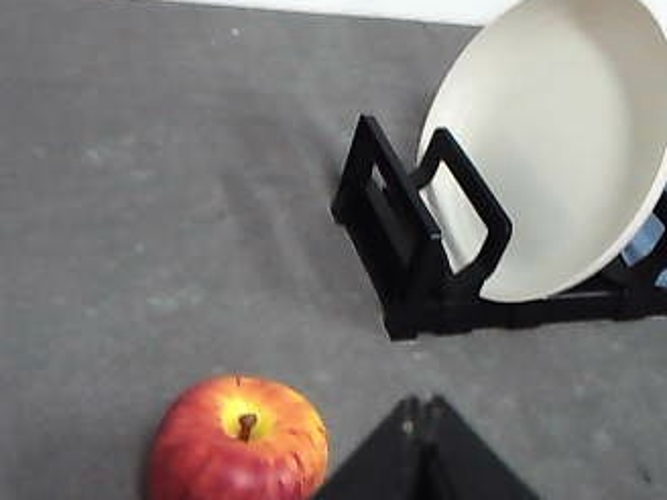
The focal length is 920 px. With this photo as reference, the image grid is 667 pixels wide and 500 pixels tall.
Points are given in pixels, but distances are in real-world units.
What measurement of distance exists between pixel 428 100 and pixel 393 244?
256 mm

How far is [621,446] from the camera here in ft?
1.64

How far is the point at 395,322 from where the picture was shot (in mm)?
524

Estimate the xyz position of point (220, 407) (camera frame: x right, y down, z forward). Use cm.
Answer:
(-4.5, 6.4, 38.2)

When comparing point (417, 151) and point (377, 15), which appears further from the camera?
point (377, 15)

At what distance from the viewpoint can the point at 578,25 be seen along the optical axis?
1.857 ft

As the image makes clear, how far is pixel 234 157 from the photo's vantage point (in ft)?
2.06

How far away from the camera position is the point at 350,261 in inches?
22.55

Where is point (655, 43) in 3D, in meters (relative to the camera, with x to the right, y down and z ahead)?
(0.182, -0.117, 0.507)

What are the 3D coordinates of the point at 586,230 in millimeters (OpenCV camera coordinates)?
(144, -11, 516)

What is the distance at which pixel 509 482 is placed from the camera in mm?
101

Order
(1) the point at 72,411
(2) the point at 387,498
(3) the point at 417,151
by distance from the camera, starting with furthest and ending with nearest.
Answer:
(3) the point at 417,151, (1) the point at 72,411, (2) the point at 387,498

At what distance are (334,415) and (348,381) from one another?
1.05 inches

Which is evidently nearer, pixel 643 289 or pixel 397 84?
pixel 643 289

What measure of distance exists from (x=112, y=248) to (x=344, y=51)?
1.080ft

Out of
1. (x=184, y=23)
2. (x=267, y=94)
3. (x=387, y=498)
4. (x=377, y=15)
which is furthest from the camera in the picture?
(x=377, y=15)

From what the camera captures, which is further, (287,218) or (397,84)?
(397,84)

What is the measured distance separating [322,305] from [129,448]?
0.15 metres

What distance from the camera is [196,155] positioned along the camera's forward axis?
61.9 centimetres

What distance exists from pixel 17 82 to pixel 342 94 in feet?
0.77

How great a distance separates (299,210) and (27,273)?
172 millimetres

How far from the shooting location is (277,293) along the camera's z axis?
1.752ft

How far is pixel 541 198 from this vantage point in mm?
557
